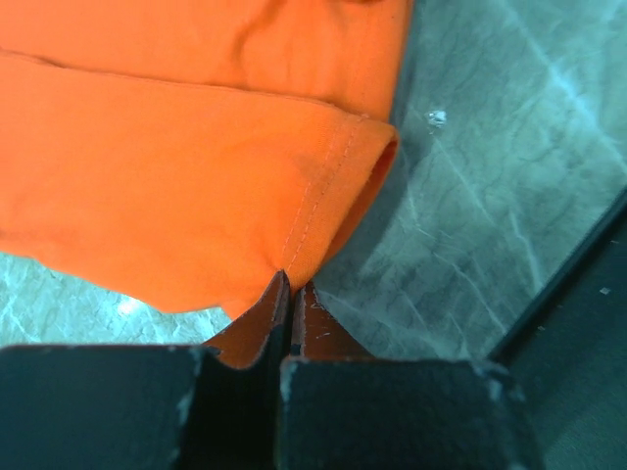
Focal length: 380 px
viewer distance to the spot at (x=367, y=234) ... 163 millimetres.
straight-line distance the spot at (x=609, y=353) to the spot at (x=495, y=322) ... 40 millimetres.
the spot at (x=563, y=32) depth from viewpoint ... 149 millimetres.
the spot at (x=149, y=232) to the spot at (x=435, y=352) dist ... 135 millimetres.
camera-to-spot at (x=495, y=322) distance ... 150 millimetres.
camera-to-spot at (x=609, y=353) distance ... 140 millimetres.
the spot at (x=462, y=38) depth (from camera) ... 158 millimetres.
